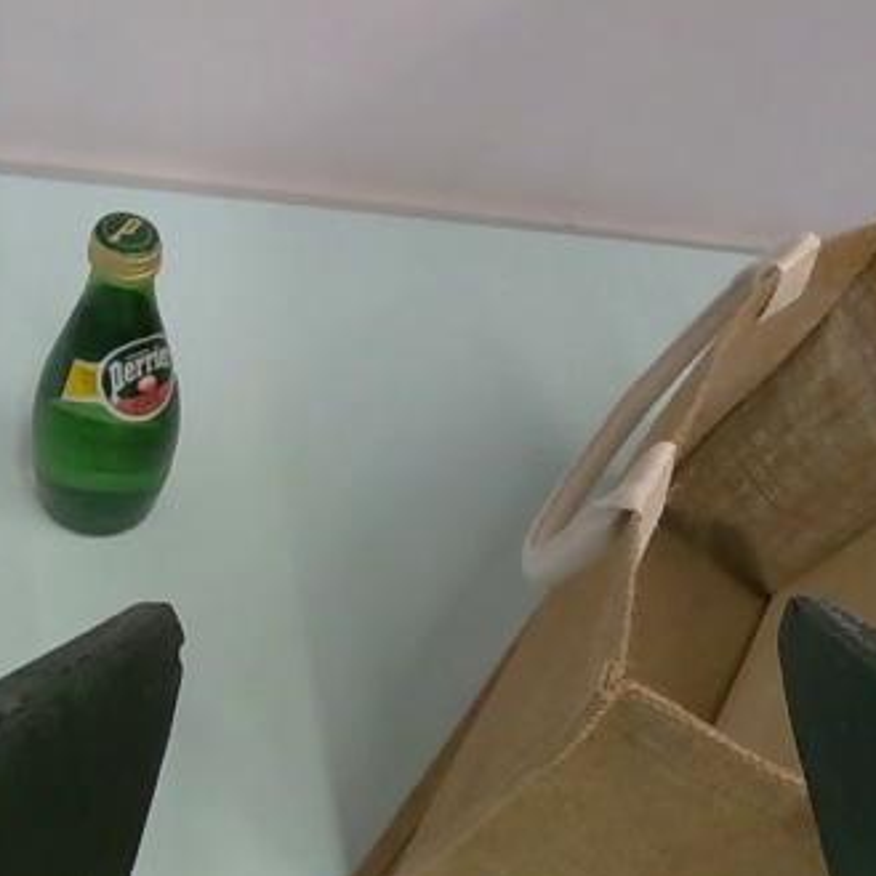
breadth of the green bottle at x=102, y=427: 2 inches.
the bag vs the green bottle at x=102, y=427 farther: The green bottle.
